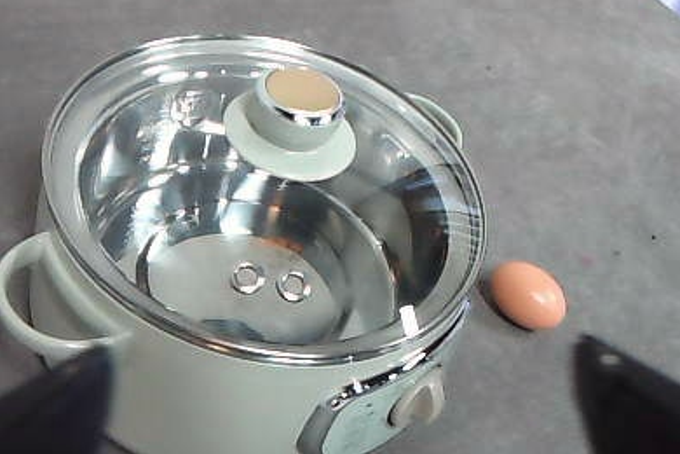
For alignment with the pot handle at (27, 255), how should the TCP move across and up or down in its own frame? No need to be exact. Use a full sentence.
The in-plane displacement from the gripper axis to the pot handle at (27, 255) amounts to 148 millimeters left and 80 millimeters down.
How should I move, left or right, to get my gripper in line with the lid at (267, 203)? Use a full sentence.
To line up with the lid at (267, 203), the gripper must shift left.
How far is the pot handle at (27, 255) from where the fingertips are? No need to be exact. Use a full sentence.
The separation between the fingertips and the pot handle at (27, 255) measures 280 millimeters.
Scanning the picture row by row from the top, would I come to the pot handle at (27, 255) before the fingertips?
Yes.
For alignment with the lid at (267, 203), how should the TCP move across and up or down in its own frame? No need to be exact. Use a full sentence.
To center the lid at (267, 203) on the tool axis, the gripper moves 54 millimeters left and 122 millimeters down.
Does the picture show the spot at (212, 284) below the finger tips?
No.
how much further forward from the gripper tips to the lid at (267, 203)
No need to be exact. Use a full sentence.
Along where the gripper points, the separation between its tips and the lid at (267, 203) is 407 millimeters.
